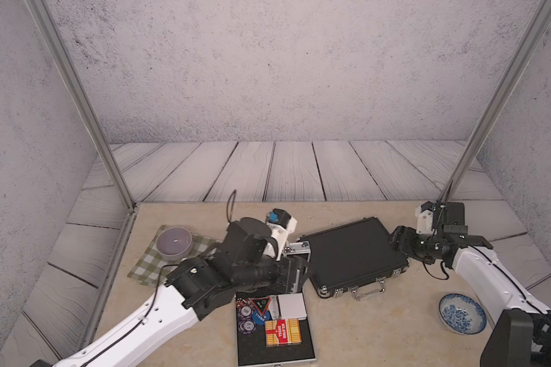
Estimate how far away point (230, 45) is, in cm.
86.0
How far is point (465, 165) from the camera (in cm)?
110.8
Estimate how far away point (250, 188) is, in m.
1.22
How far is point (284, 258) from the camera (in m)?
0.59
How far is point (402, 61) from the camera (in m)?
0.89
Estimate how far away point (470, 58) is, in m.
0.88
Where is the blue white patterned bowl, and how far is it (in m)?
(456, 313), 0.934 m
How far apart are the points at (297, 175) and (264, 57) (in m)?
0.42
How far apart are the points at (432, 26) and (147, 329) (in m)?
0.93
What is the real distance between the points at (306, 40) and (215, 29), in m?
0.23
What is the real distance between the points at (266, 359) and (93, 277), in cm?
59.7
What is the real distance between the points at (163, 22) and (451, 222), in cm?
82.1
